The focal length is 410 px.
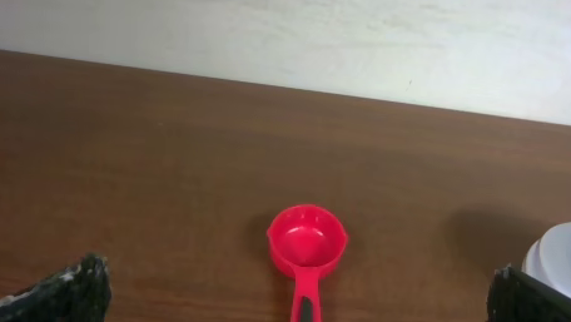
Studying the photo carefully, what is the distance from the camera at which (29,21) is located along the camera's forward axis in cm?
61.3

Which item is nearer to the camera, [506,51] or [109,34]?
[506,51]

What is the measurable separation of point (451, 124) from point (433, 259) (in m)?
0.289

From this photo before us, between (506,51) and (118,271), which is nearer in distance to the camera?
(118,271)

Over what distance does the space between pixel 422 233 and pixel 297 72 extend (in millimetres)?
333

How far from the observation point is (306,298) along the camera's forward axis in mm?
272

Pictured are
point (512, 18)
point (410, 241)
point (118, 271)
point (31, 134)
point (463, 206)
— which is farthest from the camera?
point (512, 18)

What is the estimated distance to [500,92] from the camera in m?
0.595

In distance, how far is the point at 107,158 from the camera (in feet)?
1.386

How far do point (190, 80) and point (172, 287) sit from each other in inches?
14.92

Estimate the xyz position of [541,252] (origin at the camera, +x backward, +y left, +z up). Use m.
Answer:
(-0.308, -0.200, -0.071)

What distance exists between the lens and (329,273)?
321 mm

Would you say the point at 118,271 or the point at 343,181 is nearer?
the point at 118,271

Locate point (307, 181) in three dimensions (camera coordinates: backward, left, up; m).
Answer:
(-0.423, -0.023, -0.020)

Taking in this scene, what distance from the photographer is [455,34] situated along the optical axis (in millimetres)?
557

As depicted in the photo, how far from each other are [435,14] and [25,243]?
1.755ft

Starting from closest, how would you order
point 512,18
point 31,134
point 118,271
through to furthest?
point 118,271, point 31,134, point 512,18

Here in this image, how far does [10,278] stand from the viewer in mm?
293

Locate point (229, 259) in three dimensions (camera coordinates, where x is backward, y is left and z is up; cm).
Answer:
(-32.4, 4.3, -7.7)

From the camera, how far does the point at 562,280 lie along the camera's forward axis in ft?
0.927

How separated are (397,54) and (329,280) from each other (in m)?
0.385

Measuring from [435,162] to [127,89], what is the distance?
416mm

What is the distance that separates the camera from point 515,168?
0.482 metres
